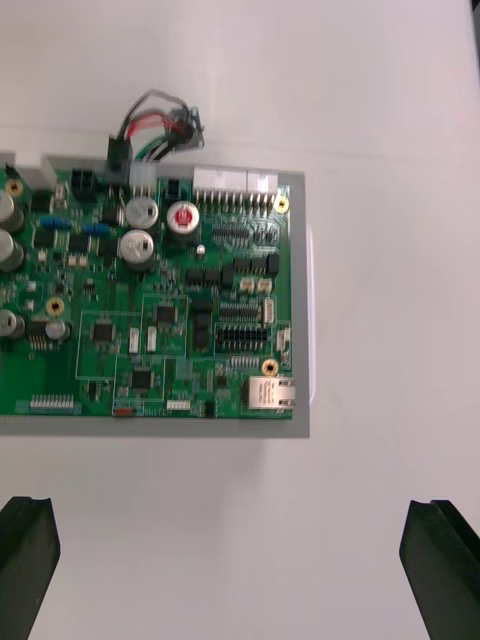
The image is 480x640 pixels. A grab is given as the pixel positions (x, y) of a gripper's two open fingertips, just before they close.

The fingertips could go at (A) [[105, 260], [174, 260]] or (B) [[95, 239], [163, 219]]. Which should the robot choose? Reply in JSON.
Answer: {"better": "A", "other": "slips"}

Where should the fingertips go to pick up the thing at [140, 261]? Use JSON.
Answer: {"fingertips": [[106, 267], [173, 243]]}

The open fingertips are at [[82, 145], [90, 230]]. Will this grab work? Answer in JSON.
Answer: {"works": true}

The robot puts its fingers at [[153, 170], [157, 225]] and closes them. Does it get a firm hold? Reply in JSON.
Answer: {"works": false, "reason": "misses"}

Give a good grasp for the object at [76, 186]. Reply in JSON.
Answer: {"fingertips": [[83, 224], [87, 150]]}

